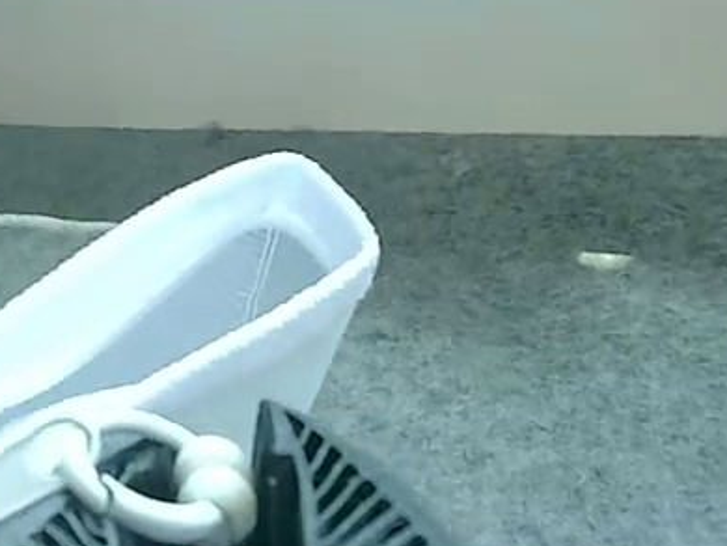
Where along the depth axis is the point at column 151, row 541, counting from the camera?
approximately 10.1 centimetres

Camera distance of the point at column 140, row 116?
approximately 48.1 centimetres

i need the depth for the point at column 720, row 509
approximately 28.1 centimetres

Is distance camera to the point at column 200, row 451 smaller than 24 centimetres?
yep

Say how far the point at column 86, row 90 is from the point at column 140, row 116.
approximately 3.4 centimetres

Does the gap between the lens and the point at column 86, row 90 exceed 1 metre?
nope

